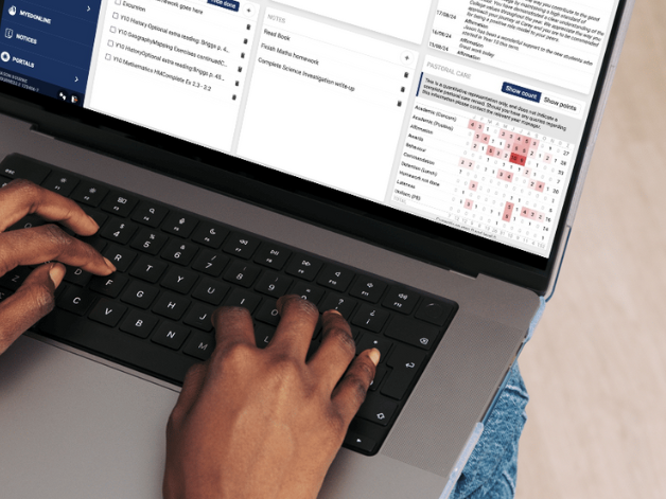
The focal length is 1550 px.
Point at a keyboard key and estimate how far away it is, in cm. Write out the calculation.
Location: (402, 370)
Endpoints: (390, 396), (410, 349)
Span in the image = √((410 − 390)² + (396 − 349)²) = 51 px
True span ≈ 2.8 cm
Distance = focal length × true span ÷ span in the image = 1550 × 2.8 ÷ 51 = 85.1 cm
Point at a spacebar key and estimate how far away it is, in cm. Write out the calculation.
Location: (117, 345)
Endpoints: (42, 320), (187, 369)
Span in the image = √((187 − 42)² + (369 − 320)²) = 153 px
True span ≈ 8.5 cm
Distance = focal length × true span ÷ span in the image = 1550 × 8.5 ÷ 153 = 86.1 cm
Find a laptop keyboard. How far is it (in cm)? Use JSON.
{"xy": [212, 279], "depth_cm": 89.6}
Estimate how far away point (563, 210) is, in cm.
86.6
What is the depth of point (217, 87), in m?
0.920
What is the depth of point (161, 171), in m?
0.958
